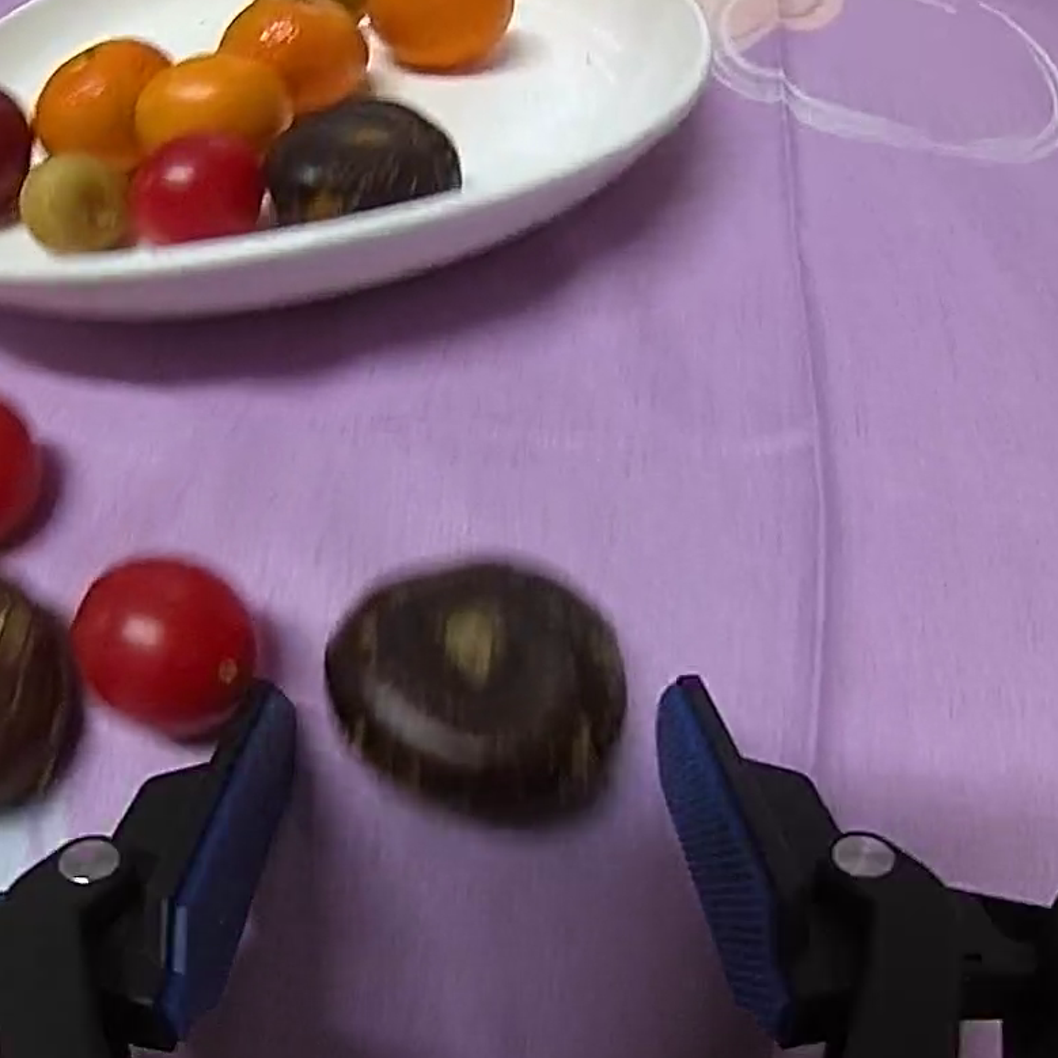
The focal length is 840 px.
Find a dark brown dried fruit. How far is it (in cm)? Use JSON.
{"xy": [480, 681], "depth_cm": 10.9}
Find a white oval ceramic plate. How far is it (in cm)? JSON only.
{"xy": [600, 61], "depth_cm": 23.5}
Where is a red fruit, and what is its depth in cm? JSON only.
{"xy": [163, 639], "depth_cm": 10.7}
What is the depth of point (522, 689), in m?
0.11
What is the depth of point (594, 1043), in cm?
9.5
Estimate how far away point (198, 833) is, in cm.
8.2
